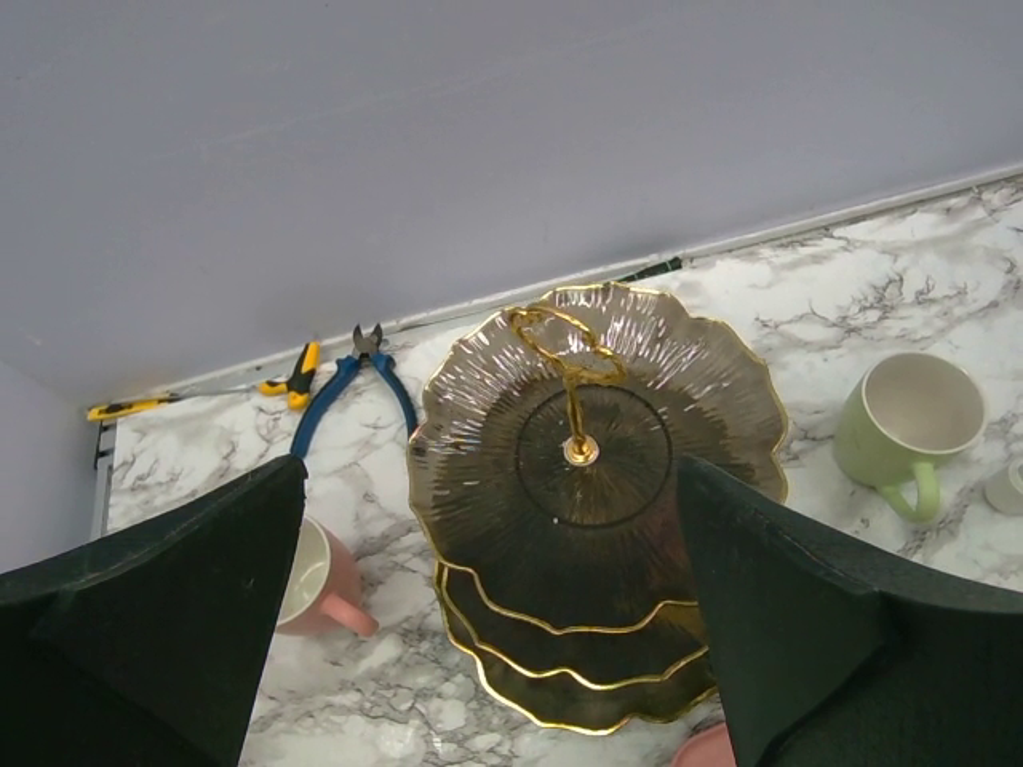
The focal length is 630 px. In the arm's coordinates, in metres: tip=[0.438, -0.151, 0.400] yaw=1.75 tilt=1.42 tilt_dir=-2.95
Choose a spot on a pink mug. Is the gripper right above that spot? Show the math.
Pink mug: at (322, 603)
Where the gripper would land: (534, 597)
Offset right in the image ≈ -0.158 m
Offset up in the image ≈ 0.036 m
Image right, in the arm's axes = (cos(yaw), sin(yaw)) = (cos(1.75), sin(1.75)) = (-0.178, 0.984)
Image up, in the arm's axes = (-sin(yaw), cos(yaw)) = (-0.984, -0.178)
Move = offset right · image right + offset up · image up = -0.158 · (-0.178, 0.984) + 0.036 · (-0.984, -0.178) = (-0.007, -0.162) m
Goal = tip + move = (0.438, -0.151) + (-0.007, -0.162) = (0.431, -0.313) m
Length of the move = √((-0.007)² + (-0.162)²) = 0.162 m
Lined up (within 0.02 m)? 0.162 ≥ 0.02, so no
